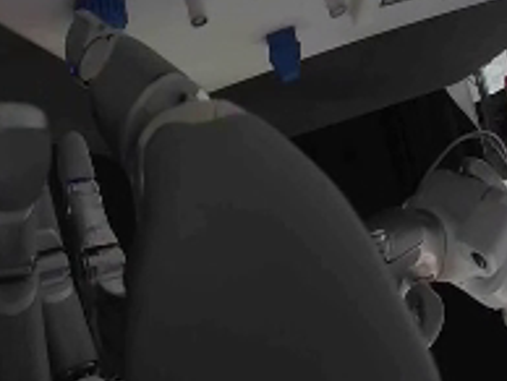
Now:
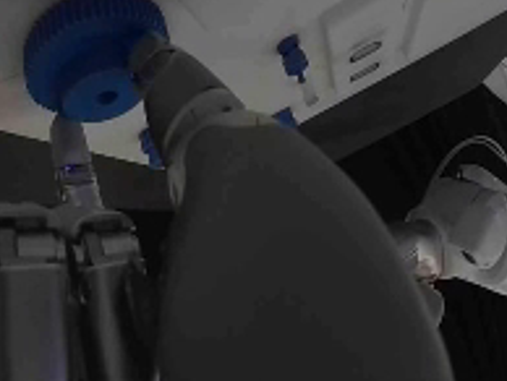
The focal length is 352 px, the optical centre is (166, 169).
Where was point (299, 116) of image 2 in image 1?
[304, 42]
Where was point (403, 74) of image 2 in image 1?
[417, 31]
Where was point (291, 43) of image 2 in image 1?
out of view
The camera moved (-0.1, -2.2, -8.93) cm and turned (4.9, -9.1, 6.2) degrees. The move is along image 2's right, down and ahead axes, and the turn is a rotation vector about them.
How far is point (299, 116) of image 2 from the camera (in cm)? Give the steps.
In image 1: (304, 42)
Lens distortion: too large to triangulate
Depth ~ 31.2 cm
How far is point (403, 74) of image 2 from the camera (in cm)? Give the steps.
In image 1: (417, 31)
Lens distortion: too large to triangulate
Depth ~ 31.3 cm
